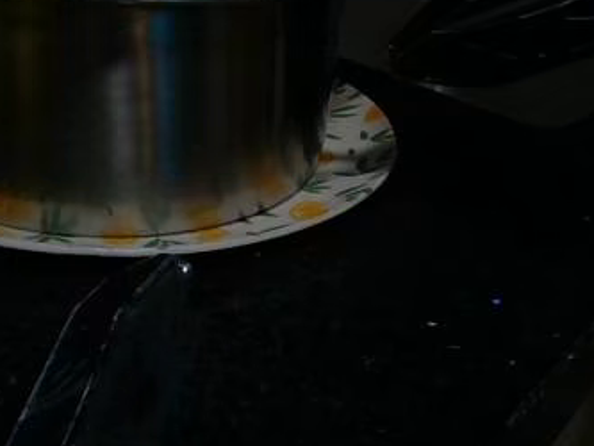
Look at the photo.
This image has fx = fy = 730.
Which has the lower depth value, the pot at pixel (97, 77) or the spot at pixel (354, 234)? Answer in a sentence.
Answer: Checking the pot at pixel (97, 77) against the spot at pixel (354, 234), the one with less depth is the pot at pixel (97, 77).
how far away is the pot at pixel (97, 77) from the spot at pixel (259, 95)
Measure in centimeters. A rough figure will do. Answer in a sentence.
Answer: The actual distance between the spot at pixel (259, 95) and the pot at pixel (97, 77) is close to 4 centimeters.
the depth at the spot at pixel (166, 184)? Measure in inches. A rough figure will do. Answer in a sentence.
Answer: In camera coordinates, the spot at pixel (166, 184) has a depth of 8 inches.
